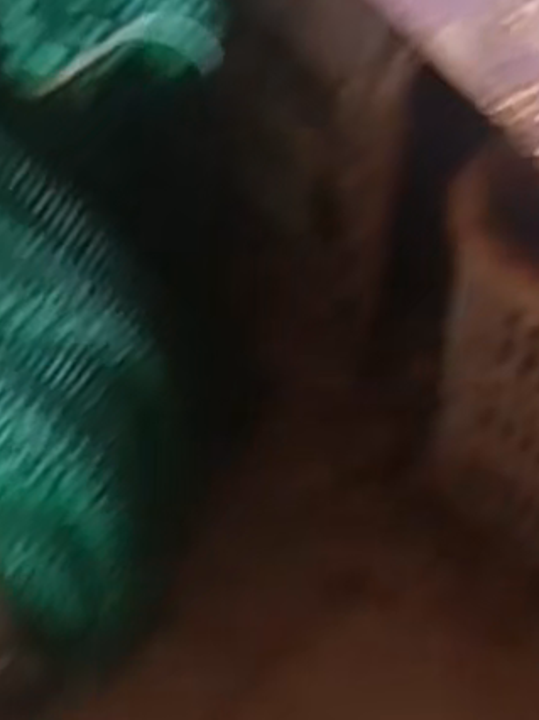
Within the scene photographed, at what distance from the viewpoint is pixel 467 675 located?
746mm

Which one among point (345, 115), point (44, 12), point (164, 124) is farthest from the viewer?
point (164, 124)

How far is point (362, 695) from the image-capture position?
0.738 meters

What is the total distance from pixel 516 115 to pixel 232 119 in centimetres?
26.3

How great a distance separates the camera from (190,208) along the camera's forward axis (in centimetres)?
74.7

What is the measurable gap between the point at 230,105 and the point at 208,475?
0.760 ft

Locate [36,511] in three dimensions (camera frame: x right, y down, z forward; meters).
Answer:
(-0.106, 0.070, 0.547)

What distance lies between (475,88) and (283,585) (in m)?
0.375

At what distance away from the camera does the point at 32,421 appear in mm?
554

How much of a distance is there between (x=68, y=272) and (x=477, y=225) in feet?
0.668

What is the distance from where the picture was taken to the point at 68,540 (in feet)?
1.851

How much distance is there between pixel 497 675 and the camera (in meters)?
0.745

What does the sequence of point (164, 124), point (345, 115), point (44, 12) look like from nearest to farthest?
point (44, 12) < point (345, 115) < point (164, 124)

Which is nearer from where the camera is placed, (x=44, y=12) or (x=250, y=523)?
(x=44, y=12)

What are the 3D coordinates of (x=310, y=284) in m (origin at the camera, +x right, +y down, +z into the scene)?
(0.027, -0.048, 0.754)

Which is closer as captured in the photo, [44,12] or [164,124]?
[44,12]

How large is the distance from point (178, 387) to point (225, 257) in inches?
3.49

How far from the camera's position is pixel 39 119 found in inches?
25.16

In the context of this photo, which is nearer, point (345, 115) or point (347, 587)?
point (345, 115)

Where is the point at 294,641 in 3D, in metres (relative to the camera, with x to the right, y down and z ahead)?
(0.016, 0.183, 0.747)

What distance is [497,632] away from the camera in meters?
0.753

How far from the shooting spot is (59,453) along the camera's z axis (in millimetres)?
565

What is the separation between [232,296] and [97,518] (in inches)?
9.00
